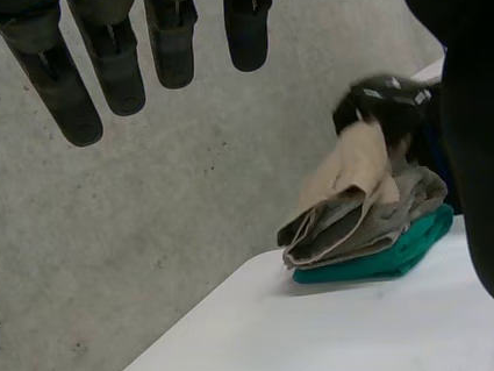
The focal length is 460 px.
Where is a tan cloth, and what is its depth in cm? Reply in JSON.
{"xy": [366, 194], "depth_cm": 58.6}
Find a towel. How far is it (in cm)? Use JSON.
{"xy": [394, 262], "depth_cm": 61.2}
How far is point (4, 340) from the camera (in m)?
0.602
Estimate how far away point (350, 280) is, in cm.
67.3
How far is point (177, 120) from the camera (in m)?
0.897
